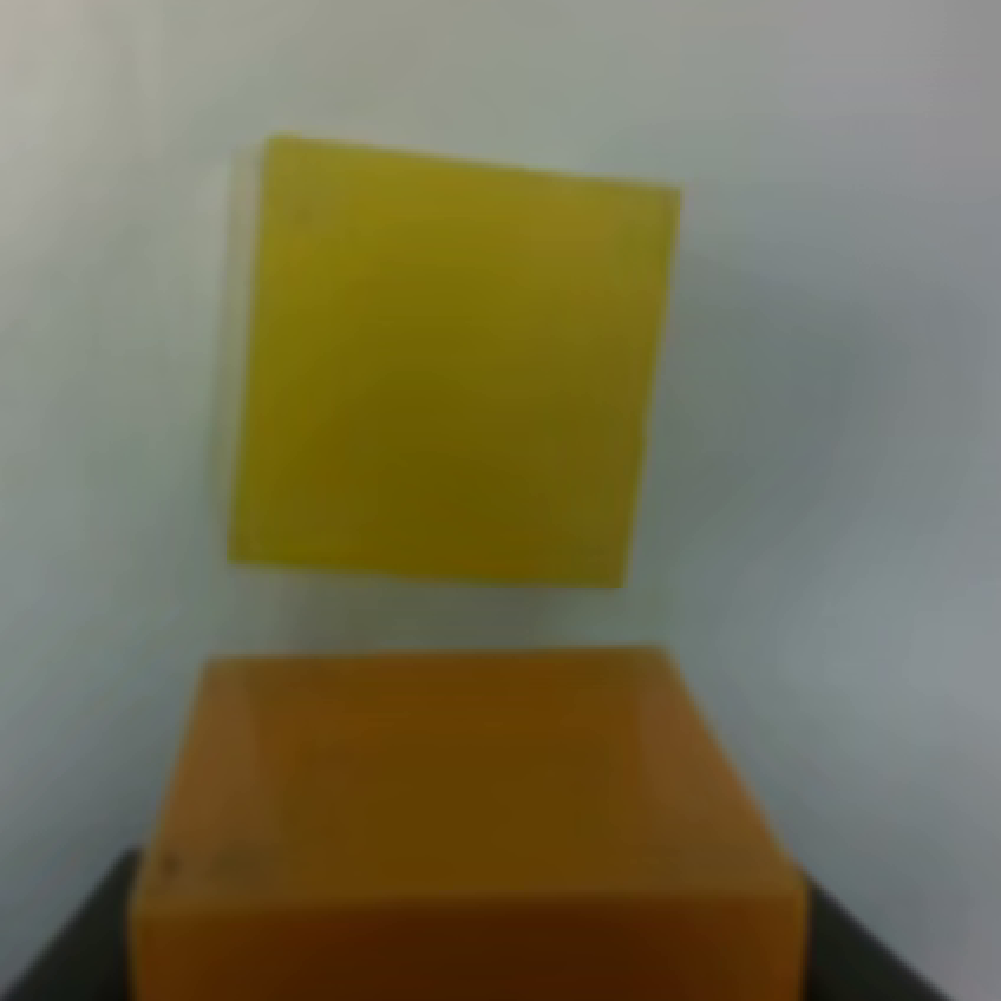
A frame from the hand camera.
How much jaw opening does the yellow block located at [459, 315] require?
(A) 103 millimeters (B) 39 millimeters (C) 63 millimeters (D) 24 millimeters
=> B
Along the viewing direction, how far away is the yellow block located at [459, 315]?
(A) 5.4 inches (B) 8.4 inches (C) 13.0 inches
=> A
